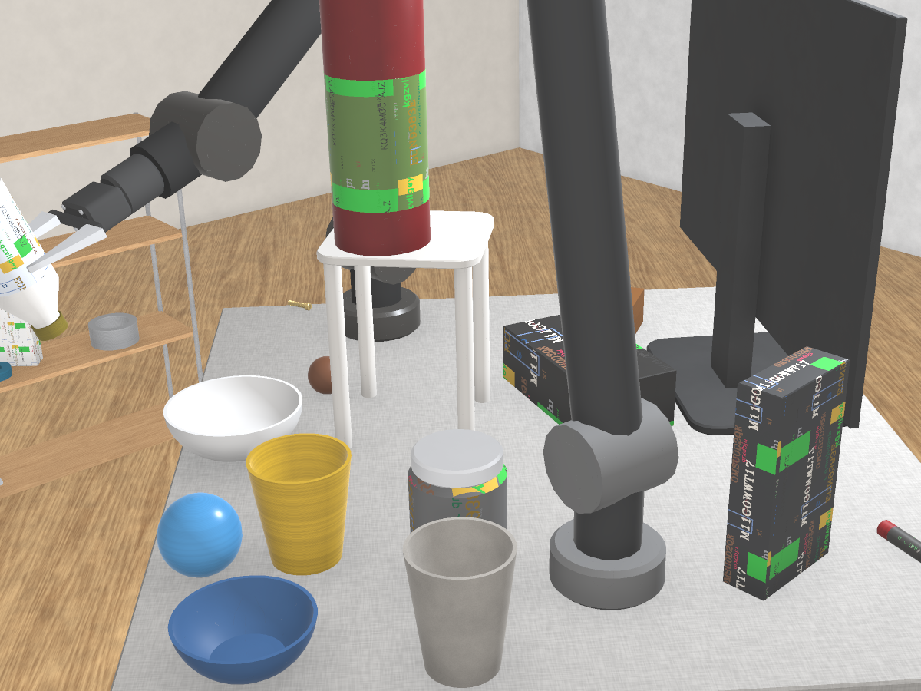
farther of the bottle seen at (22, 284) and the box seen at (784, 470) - the bottle
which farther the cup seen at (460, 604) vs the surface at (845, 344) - the surface at (845, 344)
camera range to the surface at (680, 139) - 4681 millimetres
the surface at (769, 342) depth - 1380 millimetres
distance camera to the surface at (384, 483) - 1132 millimetres
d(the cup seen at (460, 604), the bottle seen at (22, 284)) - 524 millimetres
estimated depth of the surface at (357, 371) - 1354 millimetres
